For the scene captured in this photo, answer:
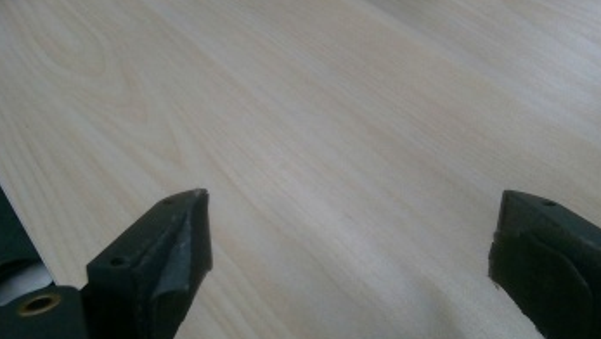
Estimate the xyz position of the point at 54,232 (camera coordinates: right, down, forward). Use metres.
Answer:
(-0.099, 0.026, 0.154)

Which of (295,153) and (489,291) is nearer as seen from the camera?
(489,291)

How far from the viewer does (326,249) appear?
0.459ft

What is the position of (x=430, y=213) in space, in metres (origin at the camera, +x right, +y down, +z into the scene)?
(0.051, 0.017, 0.143)

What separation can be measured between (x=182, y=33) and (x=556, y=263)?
206 millimetres

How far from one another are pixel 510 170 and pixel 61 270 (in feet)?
0.59

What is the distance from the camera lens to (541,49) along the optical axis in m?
0.18

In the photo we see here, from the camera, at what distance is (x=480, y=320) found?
0.399ft

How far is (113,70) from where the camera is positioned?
202 mm

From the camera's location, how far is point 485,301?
0.409 ft

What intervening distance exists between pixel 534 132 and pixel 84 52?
230 mm

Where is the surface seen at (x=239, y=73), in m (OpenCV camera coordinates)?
(-0.030, -0.048, 0.193)

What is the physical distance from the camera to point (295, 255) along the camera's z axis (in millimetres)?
140

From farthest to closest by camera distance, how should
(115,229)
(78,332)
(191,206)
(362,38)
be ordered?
(362,38) → (115,229) → (191,206) → (78,332)

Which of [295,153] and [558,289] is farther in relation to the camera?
[295,153]

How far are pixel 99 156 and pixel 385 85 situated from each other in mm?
135

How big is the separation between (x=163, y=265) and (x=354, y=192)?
0.09 meters

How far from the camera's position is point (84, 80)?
0.656 feet

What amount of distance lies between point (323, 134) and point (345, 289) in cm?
6.9

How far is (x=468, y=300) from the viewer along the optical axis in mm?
125

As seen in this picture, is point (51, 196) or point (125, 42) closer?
point (51, 196)

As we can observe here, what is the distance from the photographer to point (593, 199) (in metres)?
0.14

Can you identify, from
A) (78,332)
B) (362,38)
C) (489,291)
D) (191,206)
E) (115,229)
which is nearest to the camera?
(78,332)
